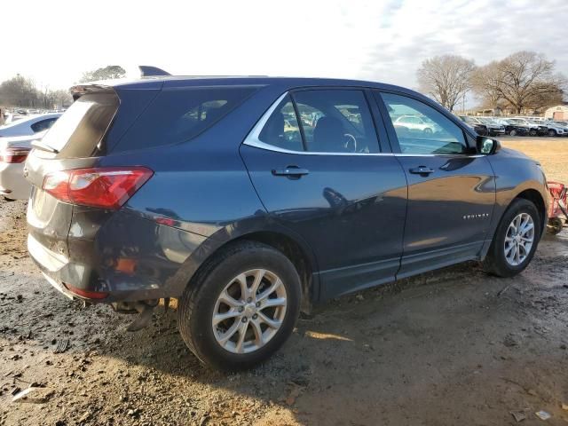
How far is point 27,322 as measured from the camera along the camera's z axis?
147 inches

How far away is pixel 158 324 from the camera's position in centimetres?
371

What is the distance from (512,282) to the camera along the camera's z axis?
4.69 m

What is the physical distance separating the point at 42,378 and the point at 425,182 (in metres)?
2.98

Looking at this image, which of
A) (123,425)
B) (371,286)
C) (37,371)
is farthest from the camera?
(371,286)

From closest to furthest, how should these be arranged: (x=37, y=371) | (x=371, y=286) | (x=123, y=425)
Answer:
1. (x=123, y=425)
2. (x=37, y=371)
3. (x=371, y=286)

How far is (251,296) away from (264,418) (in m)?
0.70

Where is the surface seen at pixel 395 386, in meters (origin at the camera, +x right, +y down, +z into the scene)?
(0.68, 1.06, 2.97)

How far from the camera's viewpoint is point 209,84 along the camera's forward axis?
3.02 meters

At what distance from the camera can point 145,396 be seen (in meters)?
2.82

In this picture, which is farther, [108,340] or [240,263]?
[108,340]

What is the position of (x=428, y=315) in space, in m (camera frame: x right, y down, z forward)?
(1.17, 0.83, 3.94)

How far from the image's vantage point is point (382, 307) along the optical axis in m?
4.07

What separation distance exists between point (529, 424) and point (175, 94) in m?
2.70

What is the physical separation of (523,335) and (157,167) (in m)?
2.89

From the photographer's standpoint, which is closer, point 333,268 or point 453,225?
point 333,268

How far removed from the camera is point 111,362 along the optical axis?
3.19m

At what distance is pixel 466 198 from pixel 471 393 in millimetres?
1767

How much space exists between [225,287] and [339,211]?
0.93m

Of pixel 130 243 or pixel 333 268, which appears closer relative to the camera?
pixel 130 243

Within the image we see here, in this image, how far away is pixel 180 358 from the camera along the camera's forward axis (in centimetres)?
324

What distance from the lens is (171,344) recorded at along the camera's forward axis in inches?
134

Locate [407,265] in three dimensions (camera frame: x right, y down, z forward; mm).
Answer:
(977, 417, 3842)
